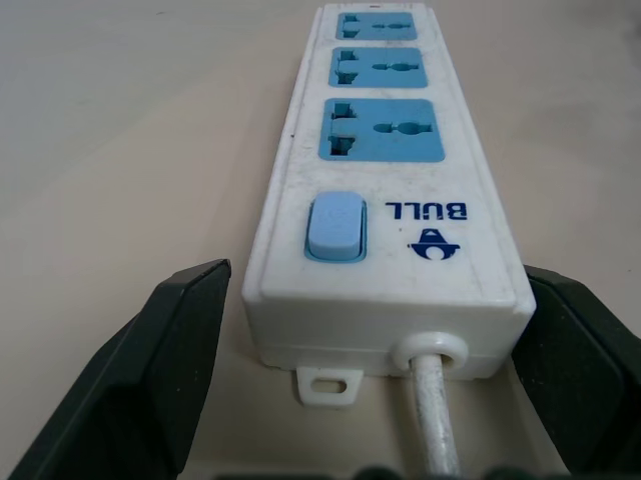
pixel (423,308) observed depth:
2.9 in.
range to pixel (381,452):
3.4 in.
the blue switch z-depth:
3.2 in.
